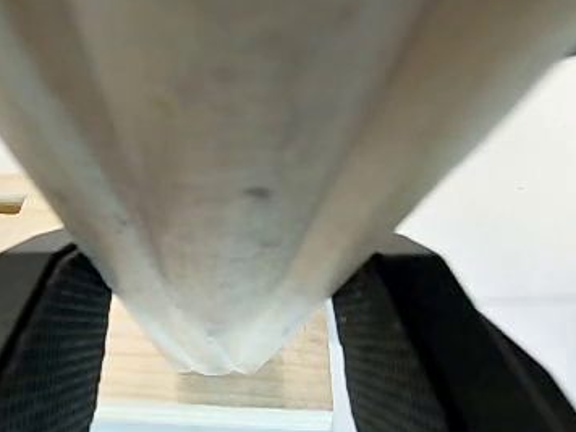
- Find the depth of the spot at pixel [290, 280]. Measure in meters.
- Its depth is about 0.078 meters.
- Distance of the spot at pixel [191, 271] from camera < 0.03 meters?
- No
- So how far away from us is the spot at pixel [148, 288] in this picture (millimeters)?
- That's 79 millimeters.
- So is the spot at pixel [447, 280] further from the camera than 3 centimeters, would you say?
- Yes
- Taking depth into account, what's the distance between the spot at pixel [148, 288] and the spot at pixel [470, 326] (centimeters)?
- Close to 4.7 centimeters.
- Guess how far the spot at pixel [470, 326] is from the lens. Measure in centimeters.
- Somewhere near 6.7 centimeters.
